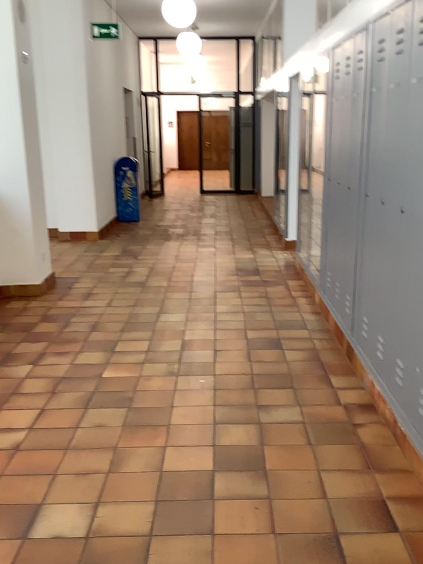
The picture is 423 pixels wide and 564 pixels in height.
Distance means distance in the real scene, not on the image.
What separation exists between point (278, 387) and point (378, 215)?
47.3 inches

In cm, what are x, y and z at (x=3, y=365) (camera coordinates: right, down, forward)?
(-140, 57, 451)

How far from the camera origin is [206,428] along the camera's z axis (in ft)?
11.7

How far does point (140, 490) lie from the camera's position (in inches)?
116

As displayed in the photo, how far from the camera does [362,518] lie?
268cm

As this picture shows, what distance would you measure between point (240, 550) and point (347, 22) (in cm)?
362

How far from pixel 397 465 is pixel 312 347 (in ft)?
5.72

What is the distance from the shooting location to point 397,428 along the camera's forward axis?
340 centimetres

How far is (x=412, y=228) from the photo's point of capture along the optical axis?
3.11 m

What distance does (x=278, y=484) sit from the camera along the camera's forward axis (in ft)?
9.74

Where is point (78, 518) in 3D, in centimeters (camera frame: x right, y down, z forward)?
(-55, 98, 272)

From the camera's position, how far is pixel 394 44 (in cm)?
342

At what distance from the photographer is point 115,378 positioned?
14.0 ft

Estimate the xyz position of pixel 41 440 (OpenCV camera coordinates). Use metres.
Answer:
(-0.88, 0.82, 3.42)

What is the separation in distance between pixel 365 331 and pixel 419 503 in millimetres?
1455

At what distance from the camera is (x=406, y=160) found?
3212 mm
